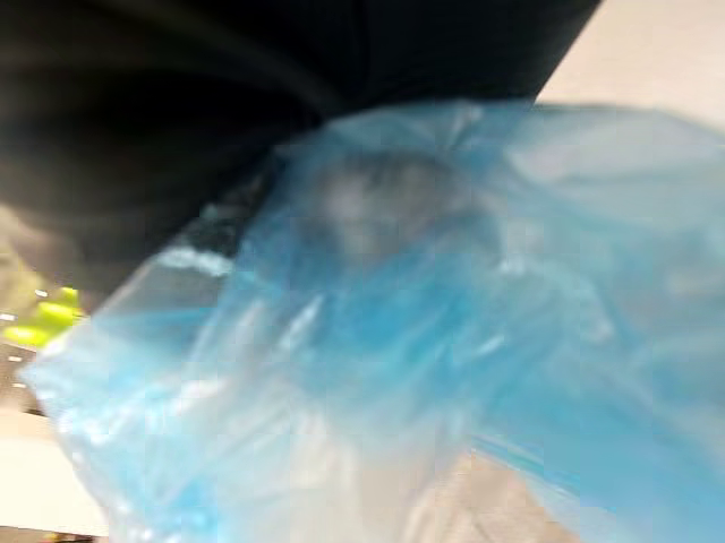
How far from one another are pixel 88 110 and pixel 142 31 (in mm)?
29

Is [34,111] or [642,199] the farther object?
[642,199]

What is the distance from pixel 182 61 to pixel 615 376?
17.6 centimetres

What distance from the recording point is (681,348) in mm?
114

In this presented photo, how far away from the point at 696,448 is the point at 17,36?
23.5 cm

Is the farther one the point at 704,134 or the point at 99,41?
the point at 704,134

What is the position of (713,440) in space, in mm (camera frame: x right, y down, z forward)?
(109, 47, 100)

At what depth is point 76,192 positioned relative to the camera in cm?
11.1

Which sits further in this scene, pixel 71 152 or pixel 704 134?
pixel 704 134

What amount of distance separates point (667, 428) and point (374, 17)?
0.174m

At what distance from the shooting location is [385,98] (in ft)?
0.340

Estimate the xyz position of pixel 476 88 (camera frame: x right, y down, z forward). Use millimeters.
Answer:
(39, -62, 108)

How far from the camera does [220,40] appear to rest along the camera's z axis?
109 millimetres

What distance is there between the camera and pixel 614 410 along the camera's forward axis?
112 millimetres

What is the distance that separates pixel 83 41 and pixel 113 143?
28 mm

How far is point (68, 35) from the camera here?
94 mm

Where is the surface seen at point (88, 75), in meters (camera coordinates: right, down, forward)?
(-0.077, -0.062, 0.101)

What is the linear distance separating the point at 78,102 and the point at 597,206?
0.180 metres

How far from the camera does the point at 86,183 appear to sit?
0.111 m

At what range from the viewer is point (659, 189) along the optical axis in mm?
161

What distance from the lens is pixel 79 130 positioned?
106mm
